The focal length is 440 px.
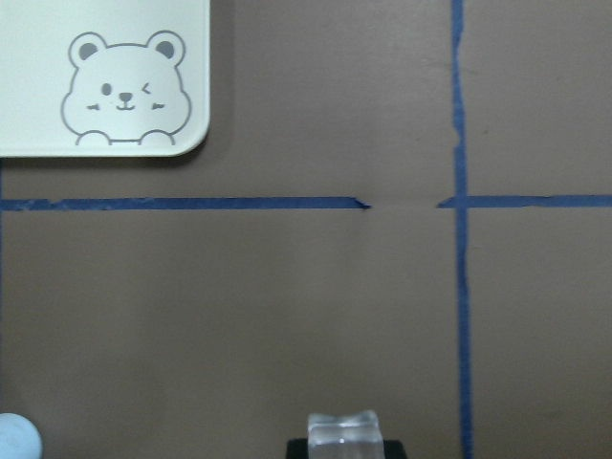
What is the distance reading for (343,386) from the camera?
36.1 centimetres

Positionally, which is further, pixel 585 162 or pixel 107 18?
pixel 107 18

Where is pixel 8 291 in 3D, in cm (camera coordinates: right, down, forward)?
(-25.7, 5.4, 37.9)

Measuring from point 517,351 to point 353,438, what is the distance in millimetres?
255

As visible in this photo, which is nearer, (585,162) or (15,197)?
(585,162)

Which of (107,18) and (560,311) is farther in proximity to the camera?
(107,18)

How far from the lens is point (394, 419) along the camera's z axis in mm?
358

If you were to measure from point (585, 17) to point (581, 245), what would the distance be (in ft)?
0.611

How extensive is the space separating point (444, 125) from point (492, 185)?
6.3 centimetres

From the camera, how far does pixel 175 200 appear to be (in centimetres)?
37.3

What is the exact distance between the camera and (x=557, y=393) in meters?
0.352

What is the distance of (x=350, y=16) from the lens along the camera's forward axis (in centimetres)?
37.0

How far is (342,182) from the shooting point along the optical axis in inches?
14.41

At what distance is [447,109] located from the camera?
1.191ft

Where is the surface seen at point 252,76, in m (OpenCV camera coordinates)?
(-0.046, -0.127, 0.373)

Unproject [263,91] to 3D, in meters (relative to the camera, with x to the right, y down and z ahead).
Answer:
(-0.037, -0.115, 0.372)

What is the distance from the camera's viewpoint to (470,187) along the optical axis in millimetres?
360

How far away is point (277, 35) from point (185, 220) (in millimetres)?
174

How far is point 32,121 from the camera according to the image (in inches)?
14.96

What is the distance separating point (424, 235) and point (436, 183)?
0.044 m

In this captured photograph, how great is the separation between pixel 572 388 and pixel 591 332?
0.048 meters
